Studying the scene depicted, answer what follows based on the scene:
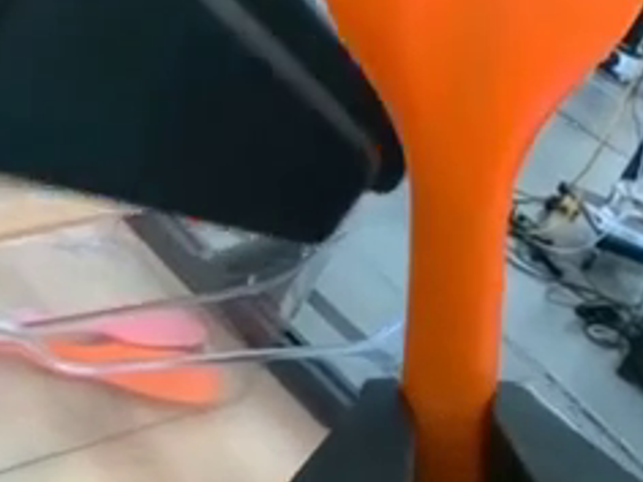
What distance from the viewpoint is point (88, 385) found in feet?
1.380

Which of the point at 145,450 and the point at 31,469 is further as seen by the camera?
the point at 145,450

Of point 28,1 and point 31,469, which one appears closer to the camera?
point 28,1

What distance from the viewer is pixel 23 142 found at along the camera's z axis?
8.0cm

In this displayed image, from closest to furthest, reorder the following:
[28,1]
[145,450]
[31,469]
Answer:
[28,1] < [31,469] < [145,450]

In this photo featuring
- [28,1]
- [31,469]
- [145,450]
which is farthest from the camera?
[145,450]

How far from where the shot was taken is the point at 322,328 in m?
0.506

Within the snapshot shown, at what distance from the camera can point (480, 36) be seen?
88 millimetres

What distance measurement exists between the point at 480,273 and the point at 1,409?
1.111ft

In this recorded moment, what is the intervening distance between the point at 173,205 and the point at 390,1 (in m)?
0.030

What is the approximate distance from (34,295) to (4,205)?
0.084 m

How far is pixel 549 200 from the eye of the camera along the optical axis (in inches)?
148.52

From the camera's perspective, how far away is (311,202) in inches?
3.59

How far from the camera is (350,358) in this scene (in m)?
0.491

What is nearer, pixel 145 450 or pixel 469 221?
pixel 469 221

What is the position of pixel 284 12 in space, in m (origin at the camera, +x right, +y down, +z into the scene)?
(-0.004, -0.025, 0.097)

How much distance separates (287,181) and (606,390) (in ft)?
8.809

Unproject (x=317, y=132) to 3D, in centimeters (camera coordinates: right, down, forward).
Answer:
(0.0, -1.1, 8.9)

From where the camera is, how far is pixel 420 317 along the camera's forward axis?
0.311 feet

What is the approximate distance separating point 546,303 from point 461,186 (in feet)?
9.829

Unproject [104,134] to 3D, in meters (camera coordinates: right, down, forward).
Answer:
(-0.019, -0.010, 0.081)

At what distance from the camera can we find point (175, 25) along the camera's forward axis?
0.079 m

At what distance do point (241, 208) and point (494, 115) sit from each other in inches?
1.07
